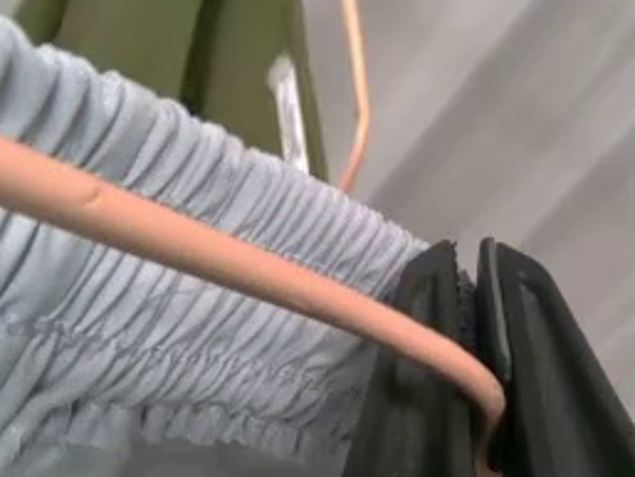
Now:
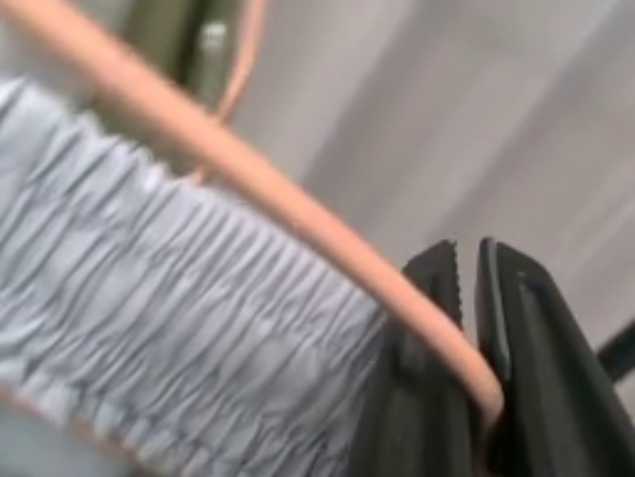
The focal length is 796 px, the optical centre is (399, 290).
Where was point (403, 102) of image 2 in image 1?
[436, 180]
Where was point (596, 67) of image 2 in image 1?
[634, 165]
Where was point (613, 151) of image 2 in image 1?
out of view
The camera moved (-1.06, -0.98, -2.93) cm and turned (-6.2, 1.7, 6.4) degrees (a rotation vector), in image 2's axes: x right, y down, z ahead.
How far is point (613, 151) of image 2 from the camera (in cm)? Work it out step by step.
Same point in image 1: out of view, so can't triangulate
Estimated depth ≈ 97.9 cm
